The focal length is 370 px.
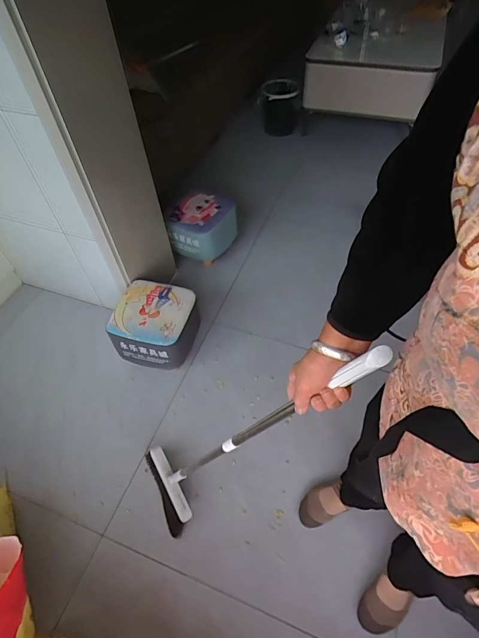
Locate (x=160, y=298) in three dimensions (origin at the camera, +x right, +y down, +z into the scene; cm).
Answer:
(-27.4, -6.9, 127.3)

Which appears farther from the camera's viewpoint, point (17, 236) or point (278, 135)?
point (278, 135)

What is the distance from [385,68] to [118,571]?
2.553 metres

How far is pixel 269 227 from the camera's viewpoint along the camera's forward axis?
181.0 cm

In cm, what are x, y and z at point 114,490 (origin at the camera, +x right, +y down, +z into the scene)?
(-37.6, 51.7, 111.2)

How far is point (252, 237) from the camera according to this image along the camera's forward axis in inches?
69.56

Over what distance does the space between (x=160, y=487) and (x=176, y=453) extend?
0.115 meters

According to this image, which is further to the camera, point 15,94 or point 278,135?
point 278,135

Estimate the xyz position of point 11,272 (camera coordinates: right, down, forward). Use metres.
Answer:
(-0.941, -0.194, 1.521)

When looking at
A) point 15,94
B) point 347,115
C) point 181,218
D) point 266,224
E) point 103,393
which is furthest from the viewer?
point 347,115

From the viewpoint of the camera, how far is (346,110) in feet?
6.750

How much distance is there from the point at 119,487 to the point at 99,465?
0.106 m

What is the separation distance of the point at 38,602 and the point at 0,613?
623 millimetres

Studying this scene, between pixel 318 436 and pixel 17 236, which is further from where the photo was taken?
pixel 17 236

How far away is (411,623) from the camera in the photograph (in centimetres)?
90.0

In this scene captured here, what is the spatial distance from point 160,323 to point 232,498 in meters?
0.580

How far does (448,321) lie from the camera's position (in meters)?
0.209

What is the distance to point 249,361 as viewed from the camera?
136.5 centimetres

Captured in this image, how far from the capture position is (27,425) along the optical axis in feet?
4.234

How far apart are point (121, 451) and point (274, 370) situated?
583 millimetres

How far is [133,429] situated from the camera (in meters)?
1.228

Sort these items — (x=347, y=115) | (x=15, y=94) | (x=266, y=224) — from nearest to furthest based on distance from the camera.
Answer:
(x=15, y=94) → (x=266, y=224) → (x=347, y=115)

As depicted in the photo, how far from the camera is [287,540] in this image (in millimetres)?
1015
